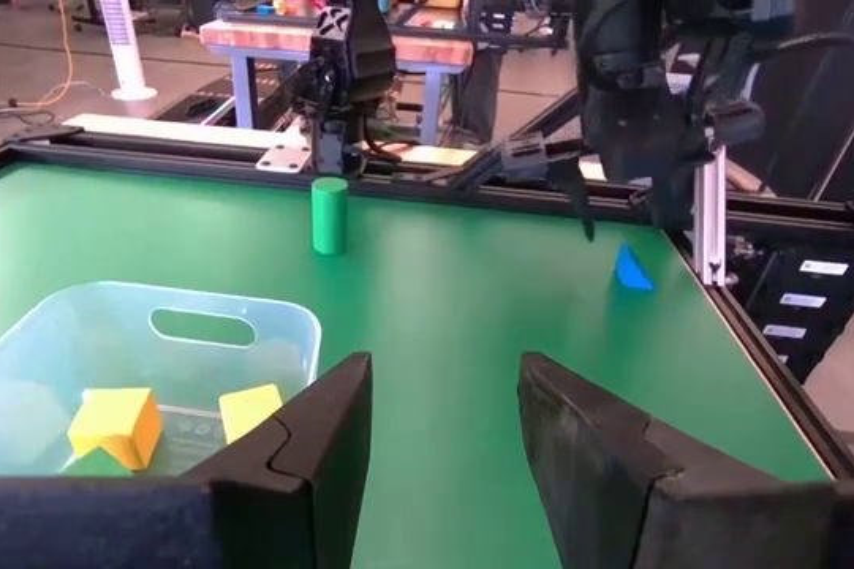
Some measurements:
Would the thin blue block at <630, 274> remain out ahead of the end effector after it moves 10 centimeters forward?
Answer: Yes
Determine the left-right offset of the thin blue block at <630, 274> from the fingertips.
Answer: Right by 18.4 centimeters
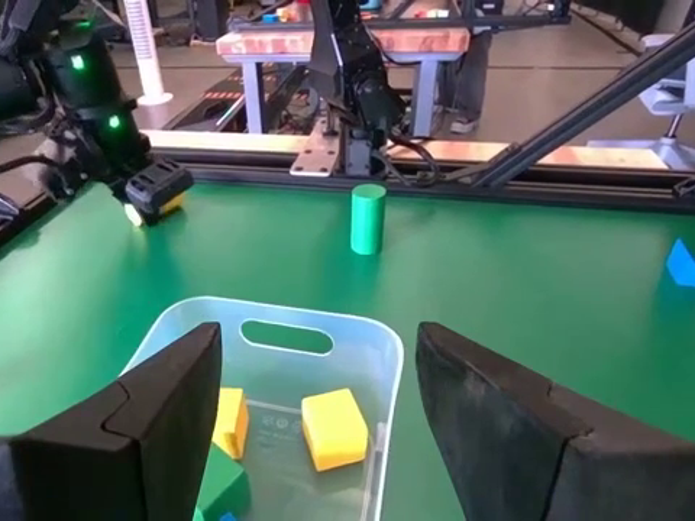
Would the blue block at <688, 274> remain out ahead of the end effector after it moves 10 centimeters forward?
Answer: Yes
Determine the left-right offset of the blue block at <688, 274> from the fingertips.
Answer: Right by 32.3 centimeters
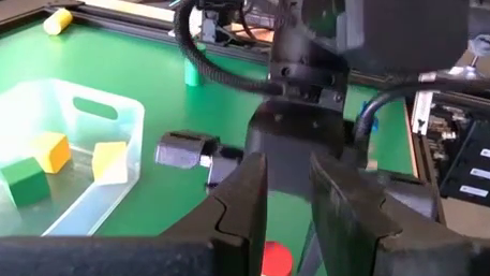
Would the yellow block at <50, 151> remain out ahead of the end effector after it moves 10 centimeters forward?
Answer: Yes
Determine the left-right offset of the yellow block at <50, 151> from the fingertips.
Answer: Left by 21.8 centimeters
